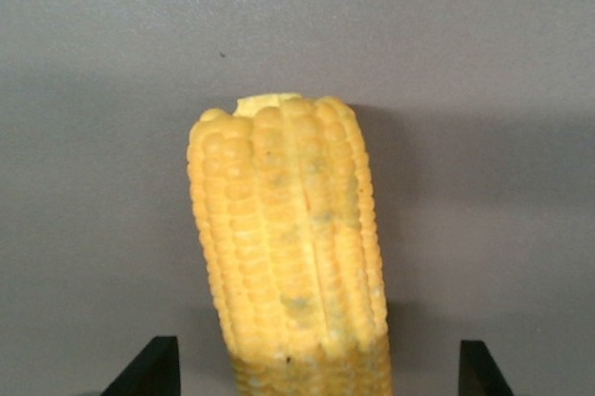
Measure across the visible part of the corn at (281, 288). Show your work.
Actual span ≈ 4.8 cm
Opposite edges: (213, 298), (382, 275)
Span in pixels = √((382 − 213)² + (298 − 275)²) = 171 px
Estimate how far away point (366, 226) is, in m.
0.132
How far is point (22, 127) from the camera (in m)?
0.166
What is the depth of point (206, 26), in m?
0.154
